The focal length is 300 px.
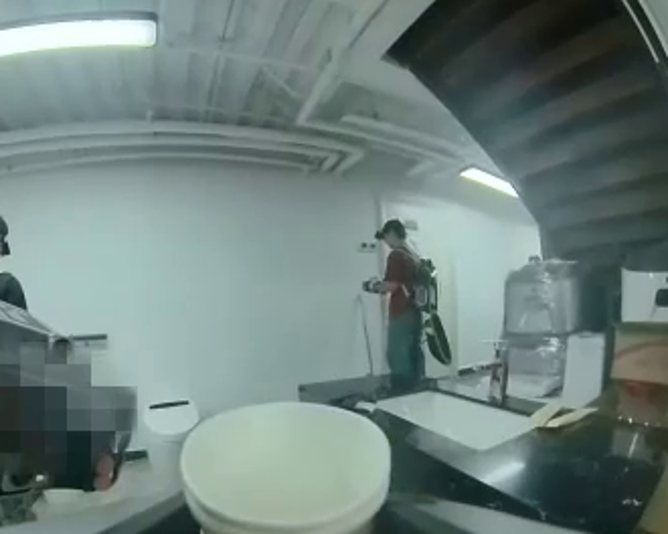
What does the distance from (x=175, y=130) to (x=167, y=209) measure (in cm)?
62.9

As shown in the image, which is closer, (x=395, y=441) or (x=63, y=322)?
(x=395, y=441)

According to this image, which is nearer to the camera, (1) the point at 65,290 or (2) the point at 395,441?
(2) the point at 395,441

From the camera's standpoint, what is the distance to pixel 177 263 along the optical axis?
2.271 meters

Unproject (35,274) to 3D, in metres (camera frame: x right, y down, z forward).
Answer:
(-2.241, -0.088, 1.727)

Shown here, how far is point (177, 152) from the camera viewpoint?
2.275 metres

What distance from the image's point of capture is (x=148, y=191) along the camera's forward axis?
2.266 meters

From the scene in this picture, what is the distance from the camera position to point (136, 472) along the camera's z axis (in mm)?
1604

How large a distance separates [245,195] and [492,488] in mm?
2677

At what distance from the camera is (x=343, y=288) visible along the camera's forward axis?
2.950 m

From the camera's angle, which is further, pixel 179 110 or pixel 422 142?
pixel 422 142

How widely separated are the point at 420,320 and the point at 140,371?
2.237m

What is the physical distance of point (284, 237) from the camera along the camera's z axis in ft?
9.031

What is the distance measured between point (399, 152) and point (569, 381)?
2491mm

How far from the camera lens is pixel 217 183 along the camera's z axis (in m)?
2.550

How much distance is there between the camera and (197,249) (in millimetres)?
2370

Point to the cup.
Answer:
(284, 510)

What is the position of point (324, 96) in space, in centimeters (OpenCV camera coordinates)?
(-3.7, -119.1, 211.4)
